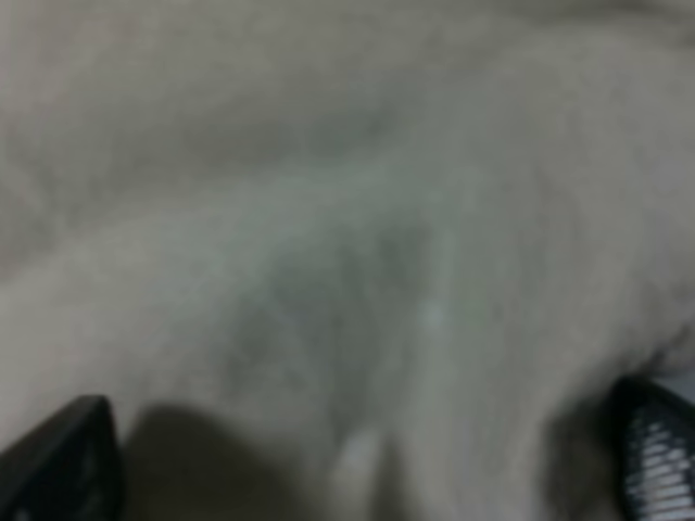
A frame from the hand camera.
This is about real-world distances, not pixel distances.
[INFO] Distance (the spot at pixel column 156, row 102, the spot at pixel column 662, row 233): 10.2 centimetres
[INFO] the spot at pixel column 285, row 312 ↔ the spot at pixel column 289, row 272 distance: 0.8 centimetres
[INFO] the spot at pixel column 194, row 299–the spot at pixel column 647, row 199 distance: 8.6 centimetres
[INFO] the spot at pixel column 346, row 188 z distance from camera: 13.2 centimetres
[INFO] distance camera to the spot at pixel column 156, row 102: 14.0 centimetres
[INFO] the spot at pixel column 285, row 312 distance from viewpoint: 13.1 centimetres
[INFO] the spot at pixel column 289, row 272 depth value: 13.1 centimetres
